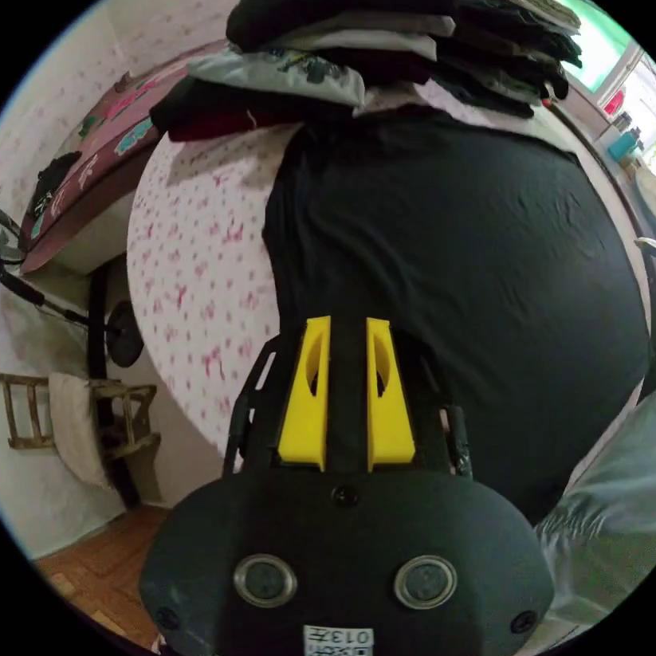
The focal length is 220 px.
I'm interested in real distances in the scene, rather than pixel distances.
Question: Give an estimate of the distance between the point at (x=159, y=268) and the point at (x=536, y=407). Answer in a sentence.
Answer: It's about 46.0 centimeters.

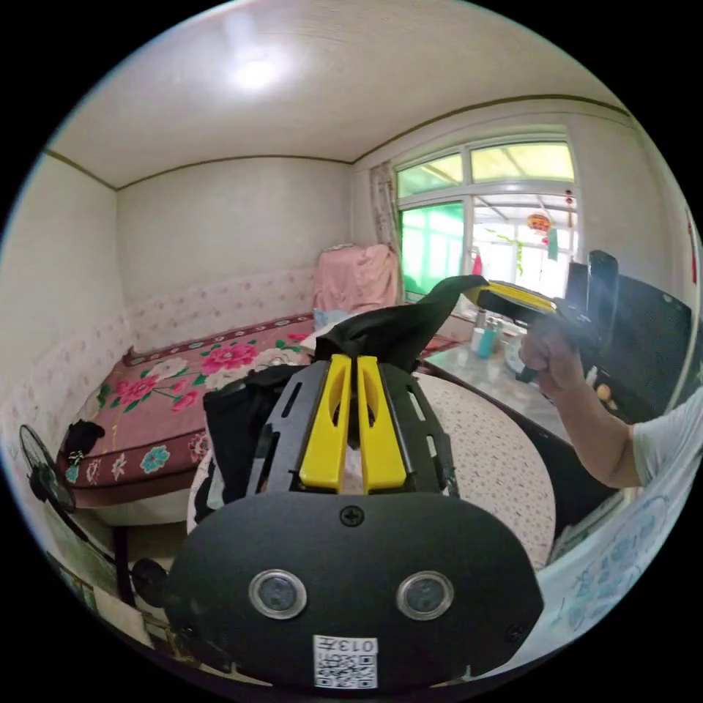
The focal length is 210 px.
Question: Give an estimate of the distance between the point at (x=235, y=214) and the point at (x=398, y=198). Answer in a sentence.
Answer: It's about 178.9 centimeters.

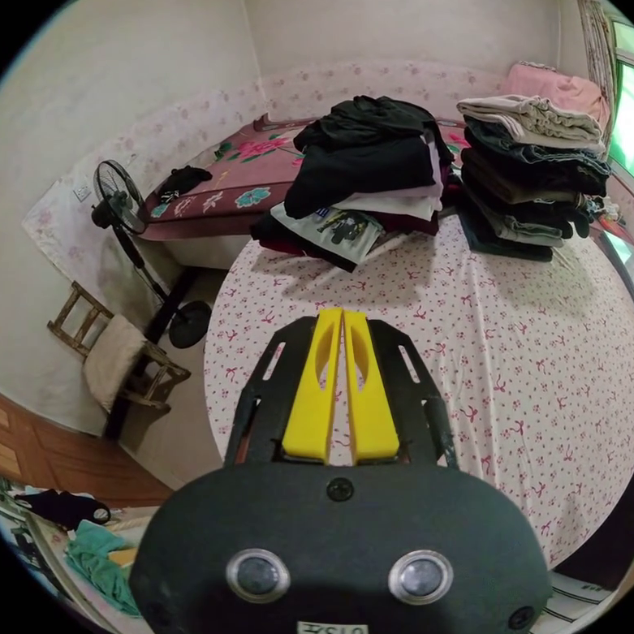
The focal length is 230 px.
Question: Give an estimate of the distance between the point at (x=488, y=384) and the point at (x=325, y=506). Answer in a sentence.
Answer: It's about 40.1 centimeters.

